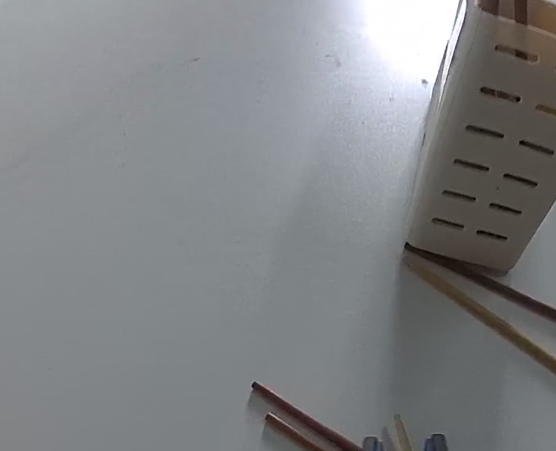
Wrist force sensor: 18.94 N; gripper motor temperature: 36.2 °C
Point (493, 318) is it farther from camera than point (490, 428)? (Y/N)
Answer:
Y.
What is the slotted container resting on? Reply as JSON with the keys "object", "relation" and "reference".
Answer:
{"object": "slotted container", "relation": "on", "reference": "table"}
Estimate depth: point (540, 182). Reply in plain English.
Answer:
Roughly 241 mm.
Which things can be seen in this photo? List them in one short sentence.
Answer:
The photo shows a slotted utensil holder, several light and dark chopsticks, a white table and the tips of a gripper.
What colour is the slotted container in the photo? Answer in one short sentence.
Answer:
The slotted container is cream.
What is the distance between the camera and point (304, 230)? Reply in plain English.
Answer:
319 mm.
Depth check: which is nearer the camera, the cream slotted utensil holder near (507, 133) or the white table near (83, 250)? Reply in plain English.
Answer:
The closer one is the cream slotted utensil holder.
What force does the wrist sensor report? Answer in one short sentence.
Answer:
The wrist sensor reports a force of 18.94 N.
